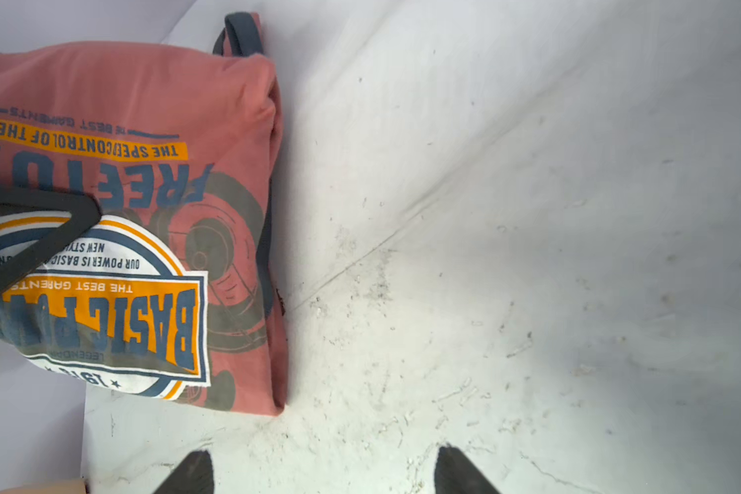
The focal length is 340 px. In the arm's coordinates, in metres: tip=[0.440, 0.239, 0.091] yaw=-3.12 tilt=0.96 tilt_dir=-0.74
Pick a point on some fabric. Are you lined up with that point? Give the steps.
Fabric: at (148, 312)
Spot straight below the gripper: (436, 418)
Gap right in the image ~ -0.148 m
Gap up in the image ~ 0.044 m
Image right, in the arm's axes = (cos(yaw), sin(yaw)) = (cos(-3.12), sin(-3.12)) = (-1.000, -0.022)
Image up, in the arm's axes = (-sin(yaw), cos(yaw)) = (0.022, -1.000)
Move = gap right * image right + gap up * image up = -0.148 * (-1.000, -0.022) + 0.044 * (0.022, -1.000) = (0.149, -0.041) m
Target = tip + move = (0.440, 0.239) + (0.149, -0.041) = (0.589, 0.198) m
Length of the move = sqrt(0.149**2 + (-0.041)**2) = 0.155 m
Lined up (within 0.02 m)? 0.155 >= 0.02, so no
